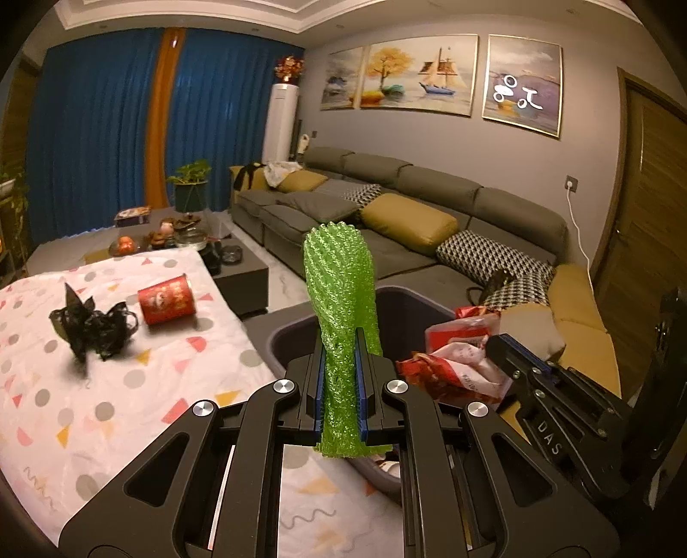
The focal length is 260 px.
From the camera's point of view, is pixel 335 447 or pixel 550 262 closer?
pixel 335 447

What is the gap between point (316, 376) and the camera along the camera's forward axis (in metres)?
0.083

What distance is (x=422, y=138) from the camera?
1.875m

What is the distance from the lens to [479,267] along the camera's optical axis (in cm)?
120.9

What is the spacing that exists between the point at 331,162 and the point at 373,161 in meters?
0.520

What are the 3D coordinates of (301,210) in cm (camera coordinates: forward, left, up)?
(187.3, 28.8, 46.4)

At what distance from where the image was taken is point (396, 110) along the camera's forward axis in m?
1.977

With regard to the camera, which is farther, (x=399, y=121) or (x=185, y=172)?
(x=399, y=121)

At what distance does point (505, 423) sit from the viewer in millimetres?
55

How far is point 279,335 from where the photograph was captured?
0.287m

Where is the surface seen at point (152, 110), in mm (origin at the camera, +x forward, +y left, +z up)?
(1908, 2100, 1826)

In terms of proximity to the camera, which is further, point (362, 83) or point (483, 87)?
point (362, 83)

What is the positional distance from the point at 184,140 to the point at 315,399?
3325 mm

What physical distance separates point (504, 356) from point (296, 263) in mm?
1661

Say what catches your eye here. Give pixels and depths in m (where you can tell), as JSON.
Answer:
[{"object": "red can", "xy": [168, 301], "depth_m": 0.303}, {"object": "grey sofa", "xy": [438, 186], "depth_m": 1.675}, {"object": "green foam net sleeve", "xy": [341, 301]}, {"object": "grey bin", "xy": [279, 339], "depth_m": 0.286}, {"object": "crumpled black bag", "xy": [92, 322]}]

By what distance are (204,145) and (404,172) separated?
7.708 feet

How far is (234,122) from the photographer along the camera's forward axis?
8.764 feet

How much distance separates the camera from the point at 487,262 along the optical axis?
1.182 meters
